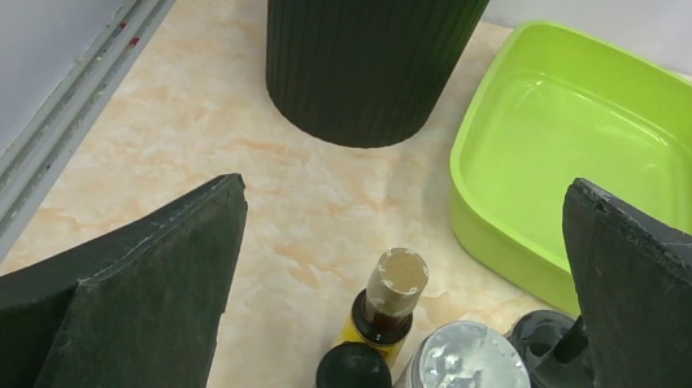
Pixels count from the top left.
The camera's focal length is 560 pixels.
Input: If we keep only the pixel columns to the right of the black-lidded jar at (x=353, y=384)'s center, is the silver-lidded jar at (x=464, y=386)'s center kept?
A. no
B. yes
Output: B
Input: Counting the black-lidded jar at (x=353, y=384) and the silver-lidded jar at (x=464, y=386), how many lie further left in the image than the silver-lidded jar at (x=464, y=386): one or none?
A. none
B. one
Output: B
